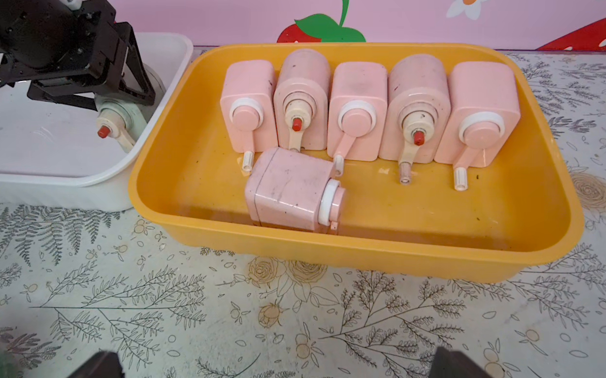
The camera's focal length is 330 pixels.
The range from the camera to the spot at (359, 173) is 361 mm.
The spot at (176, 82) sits 358 mm from the camera.
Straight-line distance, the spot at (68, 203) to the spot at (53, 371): 151 mm.
